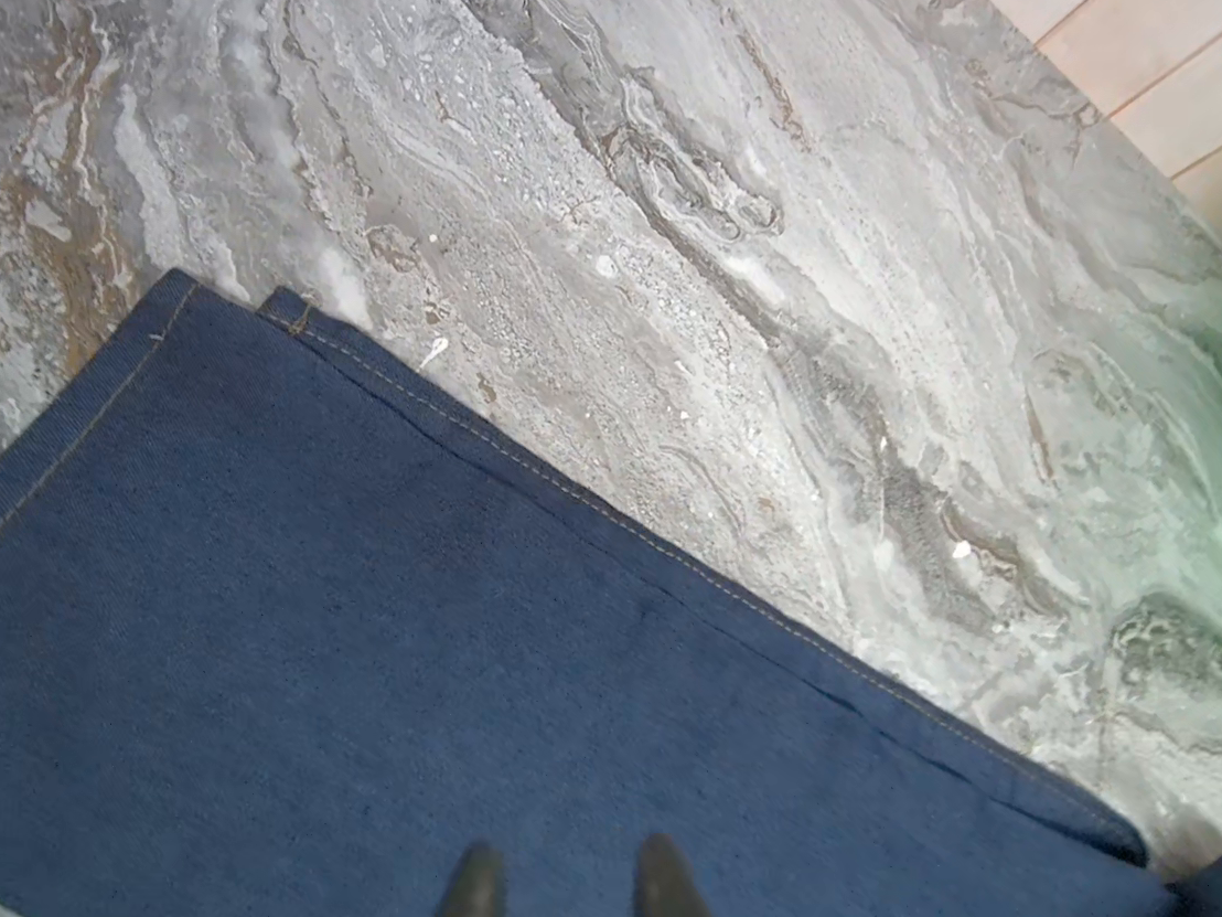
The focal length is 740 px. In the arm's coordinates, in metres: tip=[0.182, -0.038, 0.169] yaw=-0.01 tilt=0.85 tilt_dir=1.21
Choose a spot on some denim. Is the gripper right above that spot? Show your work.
Denim: at (268, 644)
Spot straight below the gripper: (371, 790)
Error right in the image: about -0.035 m
Error up in the image: about 0.042 m
Image right, in the arm's axes = (cos(yaw), sin(yaw)) = (cos(-0.01), sin(-0.01)) = (1.000, -0.010)
Image up, in the arm's axes = (-sin(yaw), cos(yaw)) = (0.010, 1.000)
Move = error right * image right + error up * image up = -0.035 * (1.000, -0.010) + 0.042 * (0.010, 1.000) = (-0.035, 0.042) m
New position = tip + move = (0.182, -0.038) + (-0.035, 0.042) = (0.147, 0.004) m
Length of the move = sqrt((-0.035)^2 + 0.042^2) = 0.055 m
Lined up (within 0.02 m)? 0.055 >= 0.02, so no
